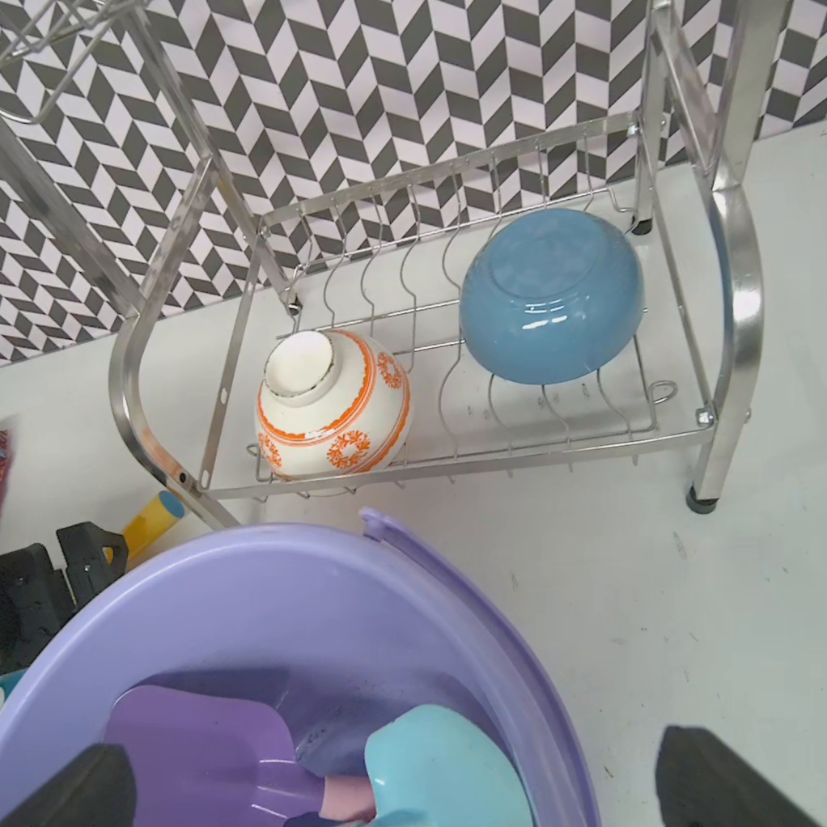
Q1. Please work out how wide the orange-patterned bowl located at column 332, row 410 is. Report lengths in mm.
A1. 96mm

Q2. Which of the light blue spade and the purple scoop is the camera farther from?
A2. the purple scoop

Q3. Estimate depth: the blue bowl located at column 549, row 298. Report lengths in mm.
A3. 308mm

Q4. How far off is the lavender bucket from whoever took this picture (mm)?
A4. 224mm

